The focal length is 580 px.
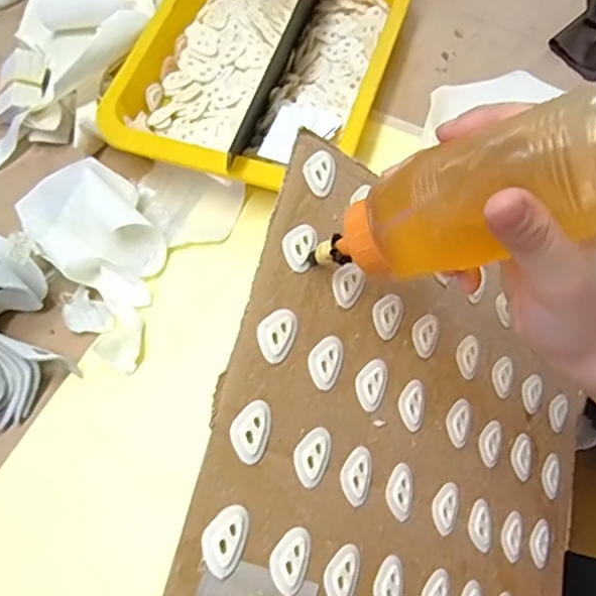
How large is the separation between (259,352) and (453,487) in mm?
128

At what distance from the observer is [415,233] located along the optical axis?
0.744 ft

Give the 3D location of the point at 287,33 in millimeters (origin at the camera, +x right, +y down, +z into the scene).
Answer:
(-7, -207, 475)

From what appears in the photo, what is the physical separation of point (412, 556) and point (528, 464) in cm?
9.9

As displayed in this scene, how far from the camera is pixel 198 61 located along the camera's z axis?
1.686 ft

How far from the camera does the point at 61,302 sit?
0.43 m

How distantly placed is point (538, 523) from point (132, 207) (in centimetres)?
34.5

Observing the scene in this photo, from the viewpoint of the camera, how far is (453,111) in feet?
1.57

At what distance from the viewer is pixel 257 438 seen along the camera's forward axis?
24.5 cm

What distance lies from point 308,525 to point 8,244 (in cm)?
29.0

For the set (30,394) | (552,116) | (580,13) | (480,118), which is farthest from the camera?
(580,13)

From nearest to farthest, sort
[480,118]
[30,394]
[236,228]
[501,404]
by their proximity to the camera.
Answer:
[480,118], [501,404], [30,394], [236,228]

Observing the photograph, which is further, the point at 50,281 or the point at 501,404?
the point at 50,281

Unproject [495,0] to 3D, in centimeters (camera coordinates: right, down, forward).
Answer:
(18.1, -26.9, 53.3)

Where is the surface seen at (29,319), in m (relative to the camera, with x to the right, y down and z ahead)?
(-0.188, 0.016, 0.427)

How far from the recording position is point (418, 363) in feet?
1.00

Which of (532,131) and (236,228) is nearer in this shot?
(532,131)

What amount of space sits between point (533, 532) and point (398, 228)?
209 millimetres

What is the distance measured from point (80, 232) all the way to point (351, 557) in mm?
321

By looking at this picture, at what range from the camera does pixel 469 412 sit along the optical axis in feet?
1.02

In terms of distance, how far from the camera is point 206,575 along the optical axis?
220mm

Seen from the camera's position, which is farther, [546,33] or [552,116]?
[546,33]

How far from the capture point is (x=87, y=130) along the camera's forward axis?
1.543ft
